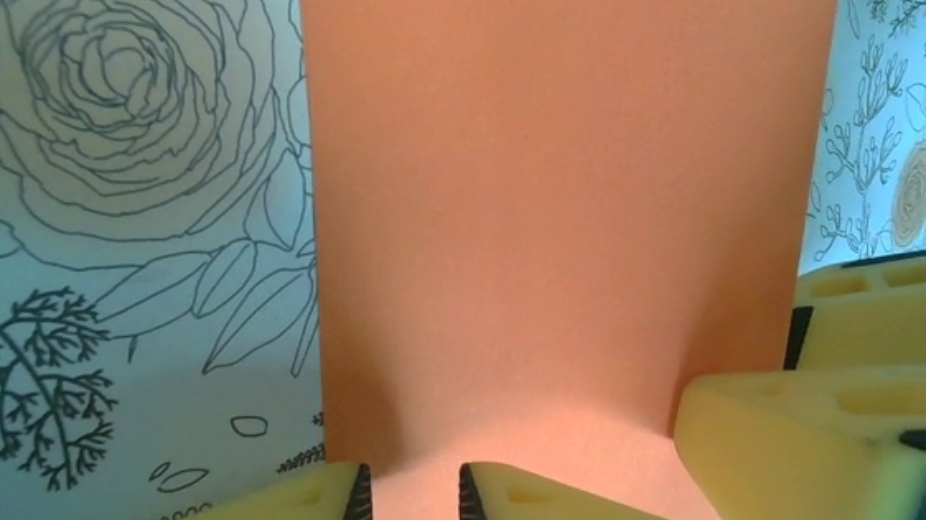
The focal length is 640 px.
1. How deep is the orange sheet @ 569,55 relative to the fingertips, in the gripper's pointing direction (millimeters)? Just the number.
31
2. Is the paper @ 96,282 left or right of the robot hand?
left
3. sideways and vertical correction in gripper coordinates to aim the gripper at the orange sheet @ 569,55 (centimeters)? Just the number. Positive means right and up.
(+2.3, +5.7)
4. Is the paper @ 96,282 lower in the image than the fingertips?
no
